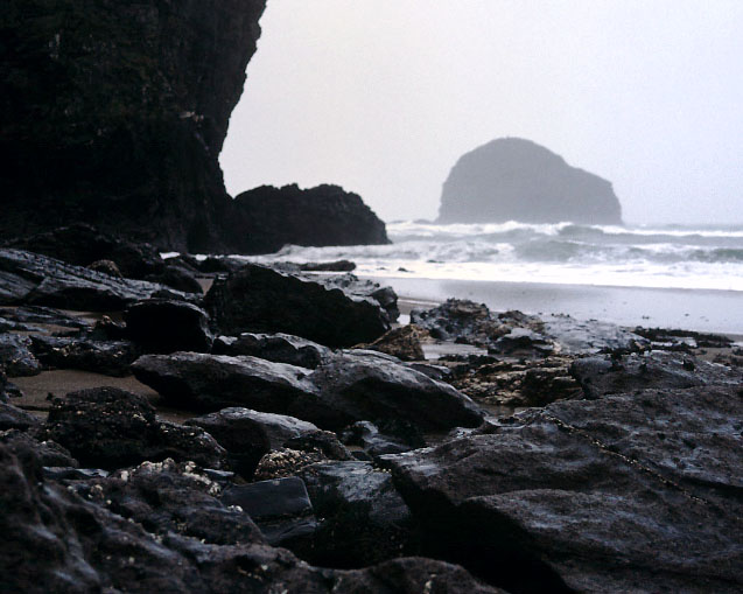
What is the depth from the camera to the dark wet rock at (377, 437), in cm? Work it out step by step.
Opposite edges: (342, 430), (425, 444)
Physical size across the view: about 39.1 cm
Size in the image = sqrt((425 - 342)^2 + (444 - 430)^2) = 84 px
Focal length: about 640 px
Distance from the camera = focal length * physical size / size in the image = 640 * 39.1 / 84 = 297.9 cm
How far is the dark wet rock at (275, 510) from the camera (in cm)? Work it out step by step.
Opposite edges: (222, 500), (311, 501)
Physical size across the view: about 25.7 cm
Size in the image = sqrt((311 - 222)^2 + (501 - 500)^2) = 89 px
Distance from the camera = focal length * physical size / size in the image = 640 * 25.7 / 89 = 184.8 cm
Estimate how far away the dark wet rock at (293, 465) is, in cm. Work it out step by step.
Opposite edges: (254, 470), (326, 458)
Physical size across the view: about 26.4 cm
Size in the image = sqrt((326 - 254)^2 + (470 - 458)^2) = 73 px
Distance from the camera = focal length * physical size / size in the image = 640 * 26.4 / 73 = 231.5 cm
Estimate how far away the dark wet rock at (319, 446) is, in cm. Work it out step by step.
Opposite edges: (287, 441), (353, 458)
Physical size across the view: about 26.8 cm
Size in the image = sqrt((353 - 287)^2 + (458 - 441)^2) = 68 px
Distance from the camera = focal length * physical size / size in the image = 640 * 26.8 / 68 = 252.2 cm
